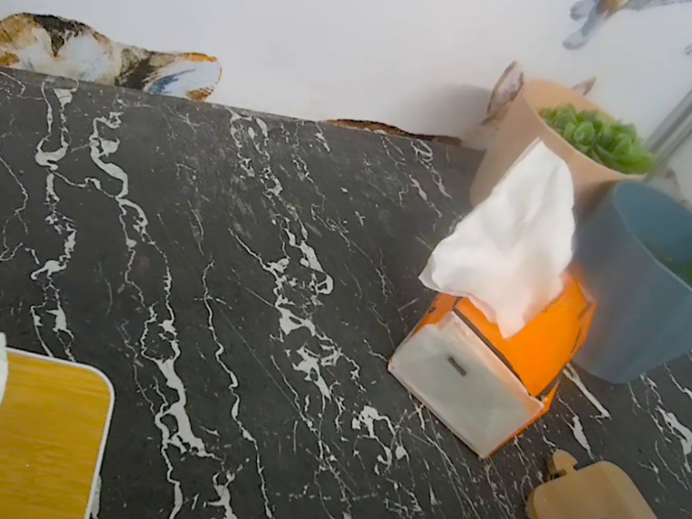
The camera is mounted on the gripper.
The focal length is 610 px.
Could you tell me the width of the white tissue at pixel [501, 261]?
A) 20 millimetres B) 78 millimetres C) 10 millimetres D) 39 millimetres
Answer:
B)
